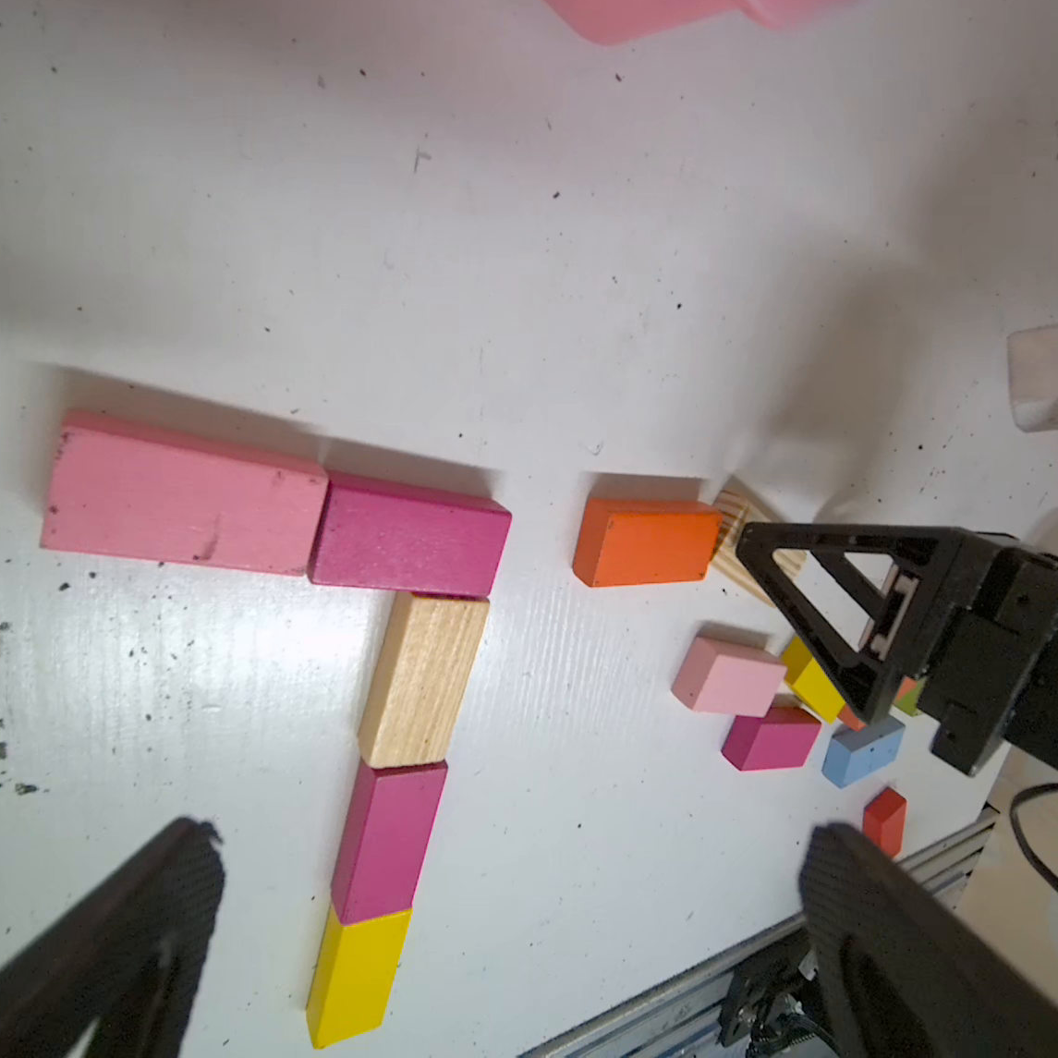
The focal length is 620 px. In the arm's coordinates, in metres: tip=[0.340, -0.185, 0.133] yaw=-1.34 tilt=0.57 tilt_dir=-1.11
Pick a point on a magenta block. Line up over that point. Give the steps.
Magenta block: at (410, 540)
Going straight down, the gripper lands at: (327, 580)
Offset right in the picture ≈ 0.025 m
Offset up in the picture ≈ 0.006 m
Picture right, in the arm's axes = (cos(yaw), sin(yaw)) = (cos(-1.34), sin(-1.34)) = (0.229, -0.973)
Picture up, in the arm's axes = (-sin(yaw), cos(yaw)) = (0.973, 0.229)
Move = offset right × picture right + offset up × picture up = 0.025 × (0.229, -0.973) + 0.006 × (0.973, 0.229) = (0.012, -0.023) m
New position = tip + move = (0.340, -0.185) + (0.012, -0.023) = (0.352, -0.208) m
Distance to move = √(0.012² + (-0.023)²) = 0.026 m
Already lined up (within 0.02 m)? 0.026 ≥ 0.02, so no
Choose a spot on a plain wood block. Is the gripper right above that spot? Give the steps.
Plain wood block: at (429, 639)
Going straight down, the gripper lands at: (327, 580)
Offset right in the picture ≈ 0.030 m
Offset up in the picture ≈ -0.029 m
Picture right, in the arm's axes = (cos(yaw), sin(yaw)) = (cos(-1.34), sin(-1.34)) = (0.229, -0.973)
Picture up, in the arm's axes = (-sin(yaw), cos(yaw)) = (0.973, 0.229)
Move = offset right × picture right + offset up × picture up = 0.030 × (0.229, -0.973) + (-0.029) × (0.973, 0.229) = (-0.021, -0.036) m
New position = tip + move = (0.340, -0.185) + (-0.021, -0.036) = (0.319, -0.221) m
Distance to move = √((-0.021)² + (-0.036)²) = 0.042 m
Lined up (within 0.02 m)? 0.042 ≥ 0.02, so no
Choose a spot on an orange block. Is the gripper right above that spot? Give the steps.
Orange block: at (644, 540)
Going straight down, the gripper lands at: (327, 580)
Offset right in the picture ≈ 0.117 m
Offset up in the picture ≈ -0.013 m, ignoring height (the point only appears above the landing spot because of the viewpoint)
Picture right, in the arm's axes = (cos(yaw), sin(yaw)) = (cos(-1.34), sin(-1.34)) = (0.229, -0.973)
Picture up, in the arm's axes = (-sin(yaw), cos(yaw)) = (0.973, 0.229)
Move = offset right × picture right + offset up × picture up = 0.117 × (0.229, -0.973) + (-0.013) × (0.973, 0.229) = (0.014, -0.117) m
New position = tip + move = (0.340, -0.185) + (0.014, -0.117) = (0.354, -0.302) m
Distance to move = √(0.014² + (-0.117)²) = 0.118 m
Lined up (within 0.02 m)? 0.118 ≥ 0.02, so no
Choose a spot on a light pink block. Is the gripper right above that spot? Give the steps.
Light pink block: at (731, 678)
Going straight down, the gripper lands at: (327, 580)
Offset right in the picture ≈ 0.181 m
Offset up in the picture ≈ -0.095 m
Picture right, in the arm's axes = (cos(yaw), sin(yaw)) = (cos(-1.34), sin(-1.34)) = (0.229, -0.973)
Picture up, in the arm's axes = (-sin(yaw), cos(yaw)) = (0.973, 0.229)
Move = offset right × picture right + offset up × picture up = 0.181 × (0.229, -0.973) + (-0.095) × (0.973, 0.229) = (-0.051, -0.198) m
New position = tip + move = (0.340, -0.185) + (-0.051, -0.198) = (0.289, -0.383) m
Distance to move = √((-0.051)² + (-0.198)²) = 0.204 m
Lined up (within 0.02 m)? 0.204 ≥ 0.02, so no
